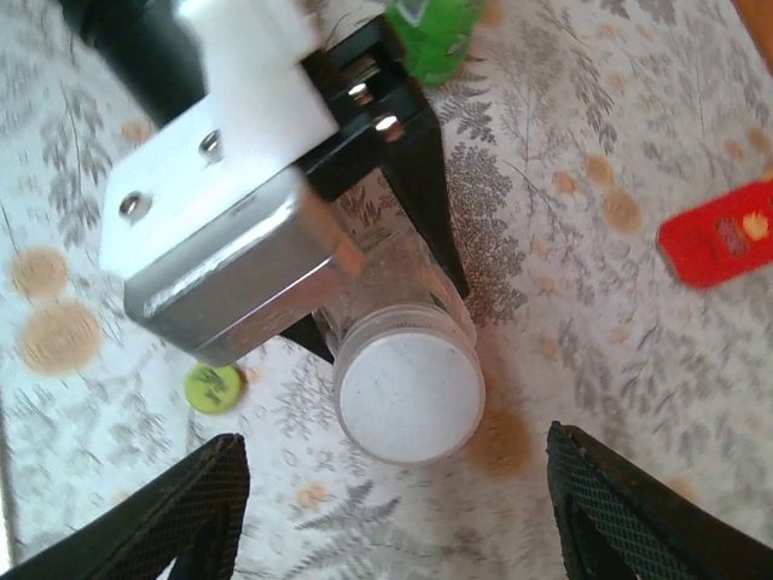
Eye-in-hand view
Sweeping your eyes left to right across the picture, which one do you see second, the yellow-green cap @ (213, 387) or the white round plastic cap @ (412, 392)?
the white round plastic cap

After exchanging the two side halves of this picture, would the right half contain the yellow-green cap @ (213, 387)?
yes

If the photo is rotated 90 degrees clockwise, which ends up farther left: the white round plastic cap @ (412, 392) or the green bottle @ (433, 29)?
the white round plastic cap

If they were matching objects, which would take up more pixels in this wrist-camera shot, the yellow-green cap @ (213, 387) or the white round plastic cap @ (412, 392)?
the white round plastic cap

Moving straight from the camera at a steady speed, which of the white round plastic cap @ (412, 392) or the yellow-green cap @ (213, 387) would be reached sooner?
the white round plastic cap

